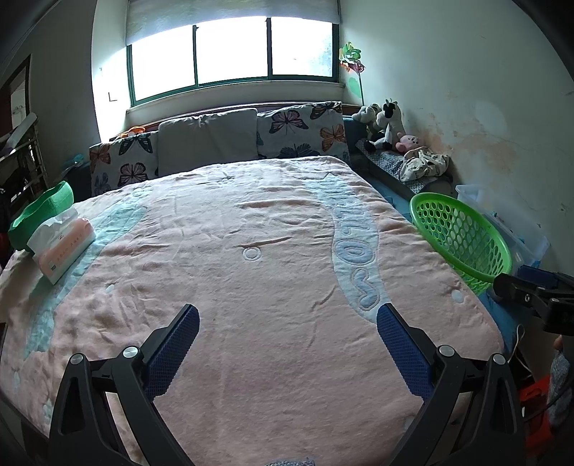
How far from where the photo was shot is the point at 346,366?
0.585 feet

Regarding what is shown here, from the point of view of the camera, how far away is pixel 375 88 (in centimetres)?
127.4

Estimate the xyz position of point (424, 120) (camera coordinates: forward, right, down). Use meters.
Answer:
(0.975, 0.828, -0.737)

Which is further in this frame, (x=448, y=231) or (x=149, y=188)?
(x=149, y=188)

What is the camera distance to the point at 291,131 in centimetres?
112.9

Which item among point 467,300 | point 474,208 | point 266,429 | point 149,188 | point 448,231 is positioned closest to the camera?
point 266,429

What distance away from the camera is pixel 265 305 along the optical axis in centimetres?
23.7

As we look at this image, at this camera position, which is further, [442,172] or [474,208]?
[442,172]

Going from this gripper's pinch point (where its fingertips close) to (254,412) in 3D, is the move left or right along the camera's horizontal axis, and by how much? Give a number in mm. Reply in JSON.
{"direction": "left", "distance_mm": 27}

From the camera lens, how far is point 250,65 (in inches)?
61.15

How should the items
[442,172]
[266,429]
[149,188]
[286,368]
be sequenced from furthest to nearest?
1. [442,172]
2. [149,188]
3. [286,368]
4. [266,429]

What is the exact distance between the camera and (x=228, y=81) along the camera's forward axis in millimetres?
1599

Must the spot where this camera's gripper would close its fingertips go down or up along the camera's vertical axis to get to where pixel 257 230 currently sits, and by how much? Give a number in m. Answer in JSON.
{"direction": "up", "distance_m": 0.056}

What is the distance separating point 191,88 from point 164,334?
88.51 inches

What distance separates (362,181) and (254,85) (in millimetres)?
1719

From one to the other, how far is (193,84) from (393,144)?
1796 mm

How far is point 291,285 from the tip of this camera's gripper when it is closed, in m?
0.129

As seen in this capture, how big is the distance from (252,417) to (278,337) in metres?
0.085

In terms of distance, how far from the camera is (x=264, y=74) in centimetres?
163.5

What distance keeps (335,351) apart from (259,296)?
105mm

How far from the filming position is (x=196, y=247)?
0.316 metres

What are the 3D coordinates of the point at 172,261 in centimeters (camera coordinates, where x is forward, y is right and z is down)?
(29.1, -16.5, 2.6)

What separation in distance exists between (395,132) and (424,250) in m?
1.165

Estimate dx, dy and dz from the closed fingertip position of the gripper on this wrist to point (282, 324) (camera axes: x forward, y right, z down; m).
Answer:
(0.087, -0.004, 0.048)

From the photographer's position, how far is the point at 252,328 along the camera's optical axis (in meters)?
0.214

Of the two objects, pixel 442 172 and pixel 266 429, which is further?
pixel 442 172

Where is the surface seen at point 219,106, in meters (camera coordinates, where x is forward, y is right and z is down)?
(1.612, -0.586, -1.210)
